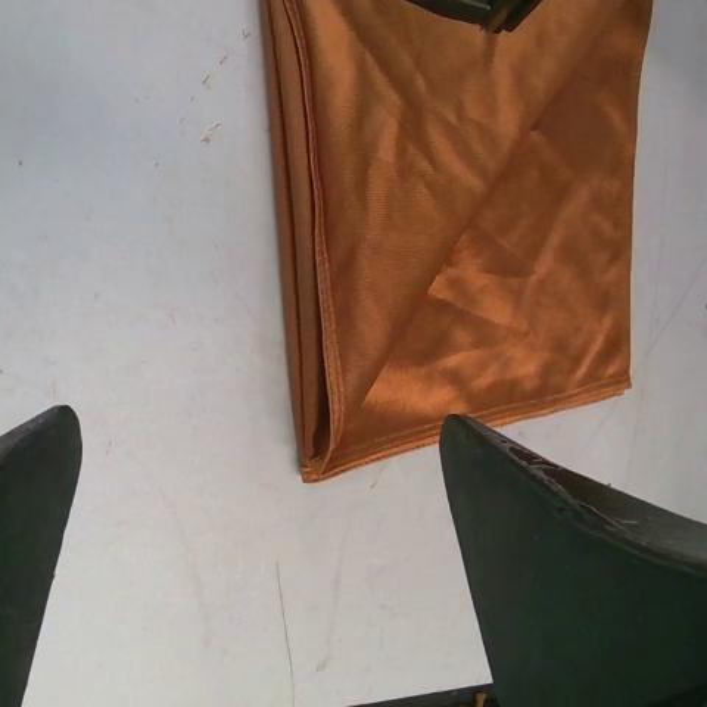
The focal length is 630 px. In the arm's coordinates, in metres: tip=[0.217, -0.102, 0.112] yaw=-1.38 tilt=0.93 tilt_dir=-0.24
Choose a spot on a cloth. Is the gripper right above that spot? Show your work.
Cloth: pixel (455, 128)
Spot straight below the gripper: (122, 387)
Error right in the picture ≈ 0.161 m
Error up in the picture ≈ 0.116 m
Picture right, in the arm's axes = (cos(yaw), sin(yaw)) = (cos(-1.38), sin(-1.38)) = (0.190, -0.982)
Picture up, in the arm's axes = (-sin(yaw), cos(yaw)) = (0.982, 0.190)
Move = error right × picture right + error up × picture up = 0.161 × (0.190, -0.982) + 0.116 × (0.982, 0.190) = (0.145, -0.136) m
Target = tip + move = (0.217, -0.102) + (0.145, -0.136) = (0.362, -0.238) m
Length of the move = √(0.145² + (-0.136)²) = 0.199 m
Lined up (within 0.02 m)? 0.199 ≥ 0.02, so no
